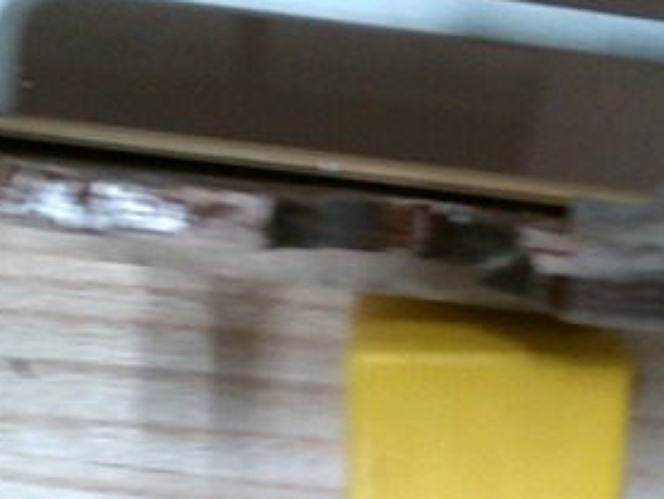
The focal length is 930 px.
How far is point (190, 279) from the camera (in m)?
0.20
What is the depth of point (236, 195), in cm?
13.3
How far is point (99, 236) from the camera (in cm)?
13.4
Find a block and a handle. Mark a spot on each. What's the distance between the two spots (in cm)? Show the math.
Block: at (480, 459), depth ≈ 16.5 cm
Handle: at (413, 8), depth ≈ 15.9 cm
Gap in the image plane ≈ 7.9 cm
Depth gap = 16.5 - 15.9 = 0.6 cm
Straight-line distance = √(gap in the image plane² + depth gap²) = √(7.9² + 0.6²) = 7.9 cm
